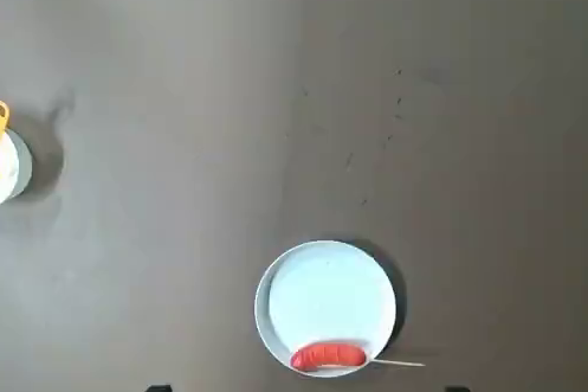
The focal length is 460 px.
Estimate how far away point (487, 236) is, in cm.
60.5
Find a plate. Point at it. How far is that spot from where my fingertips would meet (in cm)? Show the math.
Where the fingertips would meet: pixel (312, 391), depth ≈ 15.6 cm
Plate: pixel (323, 294), depth ≈ 61.0 cm
Ahead = object depth - fingertip depth = 61.0 - 15.6 = 45.4 cm
Right of the fingertips ≈ -1.0 cm
Down from the fingertips ≈ 3.0 cm
Total distance = √(ahead² + right² + down²) = √(45.4² + (-1.0)² + 3.0²) = 45.5 cm
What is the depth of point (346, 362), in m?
0.595
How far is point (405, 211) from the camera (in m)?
0.601
